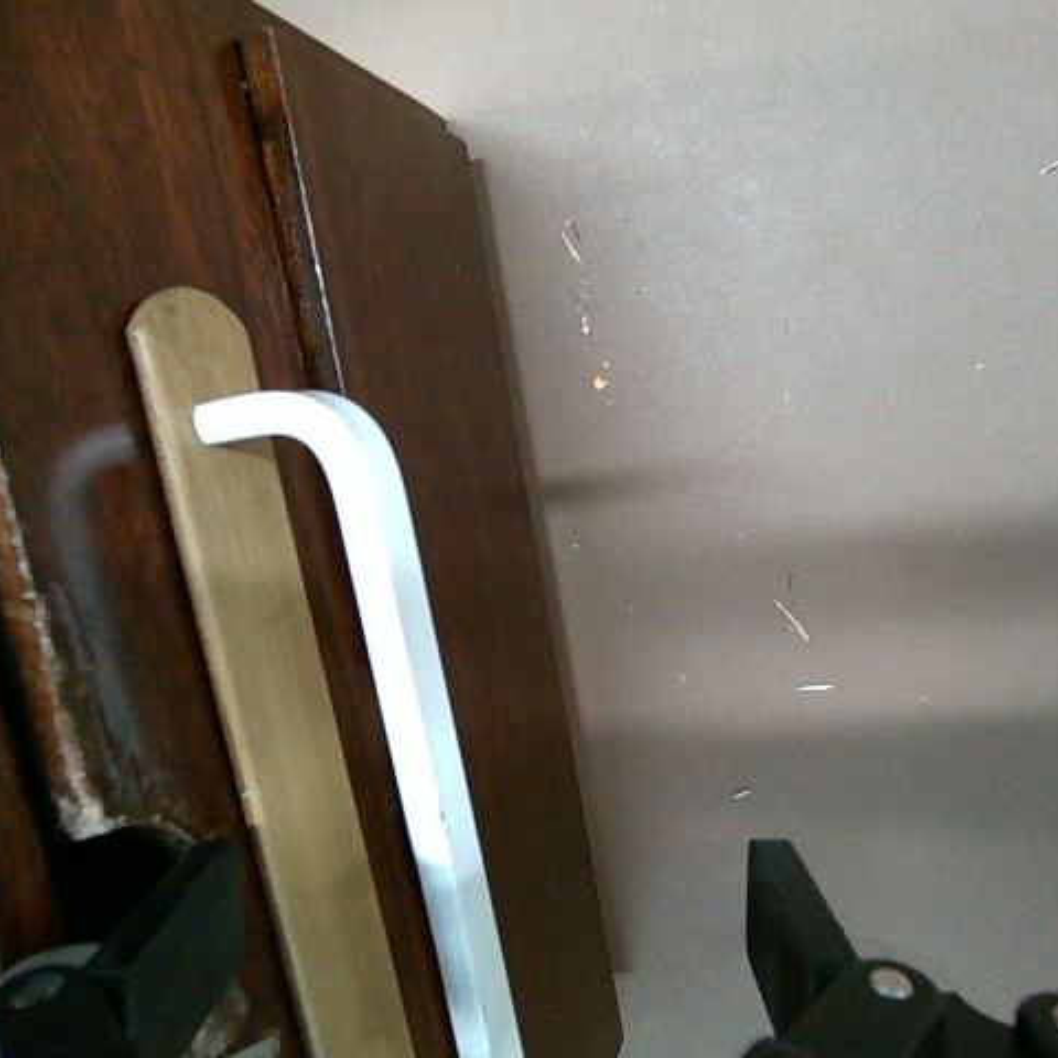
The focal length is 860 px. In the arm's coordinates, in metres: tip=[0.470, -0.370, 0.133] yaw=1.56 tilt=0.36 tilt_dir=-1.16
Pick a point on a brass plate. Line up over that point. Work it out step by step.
Brass plate: pixel (256, 662)
Where the gripper would land: (497, 861)
Gap right in the picture: about -0.042 m
Gap up in the picture: about 0.042 m
Picture right, in the arm's axes = (cos(yaw), sin(yaw)) = (cos(1.56), sin(1.56)) = (0.011, 1.000)
Picture up, in the arm's axes = (-sin(yaw), cos(yaw)) = (-1.000, 0.011)
Move = gap right * picture right + gap up * picture up = -0.042 * (0.011, 1.000) + 0.042 * (-1.000, 0.011) = (-0.042, -0.042) m
Goal = tip + move = (0.470, -0.370) + (-0.042, -0.042) = (0.428, -0.412) m
Distance to move = sqrt((-0.042)^2 + (-0.042)^2) = 0.059 m
Lined up before moving (within 0.02 m)? 0.059 >= 0.02, so no
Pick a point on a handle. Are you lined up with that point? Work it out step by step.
Handle: pixel (486, 937)
Where the gripper would land: (497, 861)
Gap right in the picture: about -0.001 m
Gap up in the picture: about -0.012 m
Picture right, in the arm's axes = (cos(yaw), sin(yaw)) = (cos(1.56), sin(1.56)) = (0.011, 1.000)
Picture up, in the arm's axes = (-sin(yaw), cos(yaw)) = (-1.000, 0.011)
Move = gap right * picture right + gap up * picture up = -0.001 * (0.011, 1.000) + (-0.012) * (-1.000, 0.011) = (0.012, -0.001) m
Goal = tip + move = (0.470, -0.370) + (0.012, -0.001) = (0.482, -0.371) m
Distance to move = sqrt(0.012^2 + (-0.001)^2) = 0.012 m
Lined up (within 0.02 m)? 0.012 < 0.02, so yes
